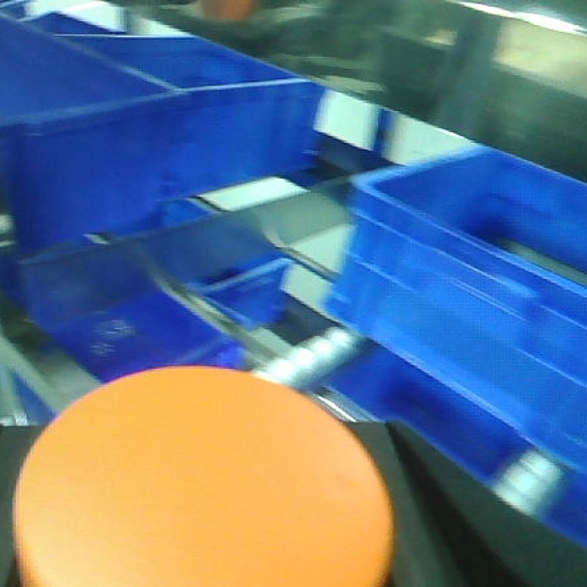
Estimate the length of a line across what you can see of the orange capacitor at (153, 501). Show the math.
Physical span ≈ 5.1 cm
Edges: (16, 501), (388, 501)
Apparent span = 388 − 16 = 372 px
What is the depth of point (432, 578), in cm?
9.5
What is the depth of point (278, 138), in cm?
108.4
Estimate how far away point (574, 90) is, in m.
0.34
